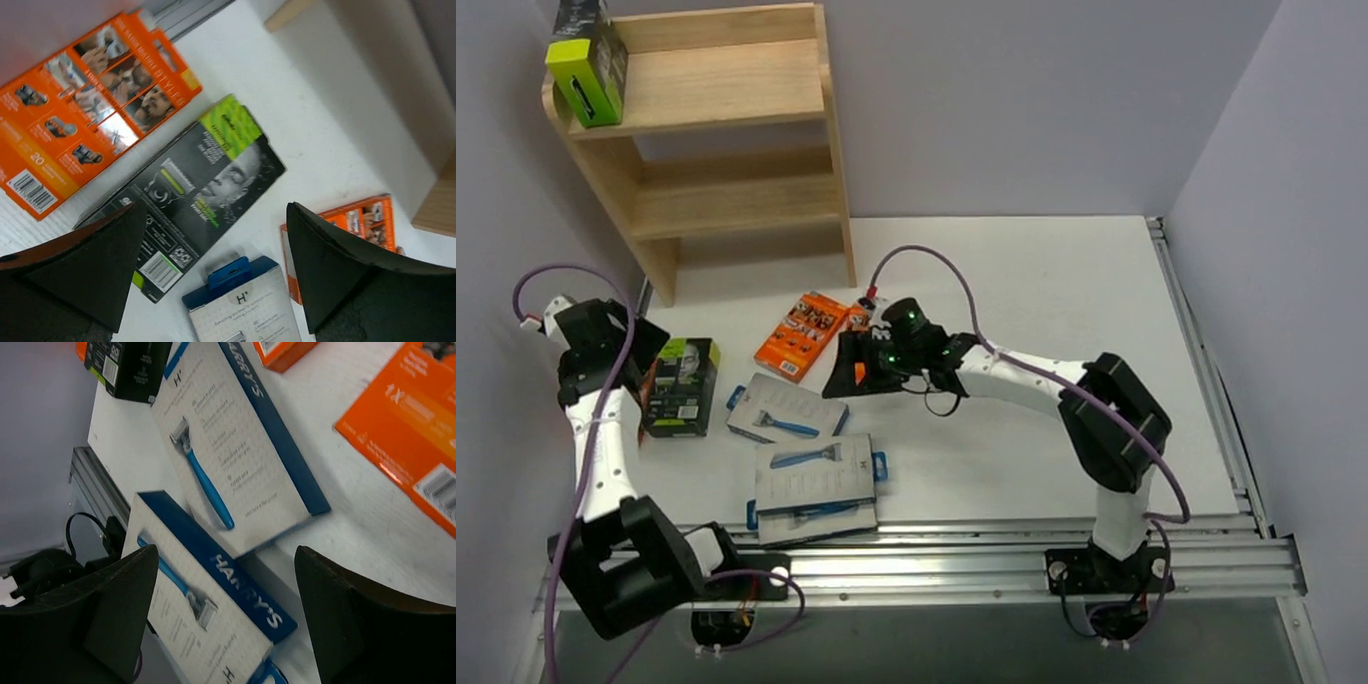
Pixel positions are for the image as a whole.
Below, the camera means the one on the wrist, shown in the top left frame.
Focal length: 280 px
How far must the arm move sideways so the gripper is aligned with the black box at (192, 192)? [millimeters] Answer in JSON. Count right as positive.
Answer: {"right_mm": -26}
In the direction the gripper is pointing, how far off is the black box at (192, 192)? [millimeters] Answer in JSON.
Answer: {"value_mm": 65}
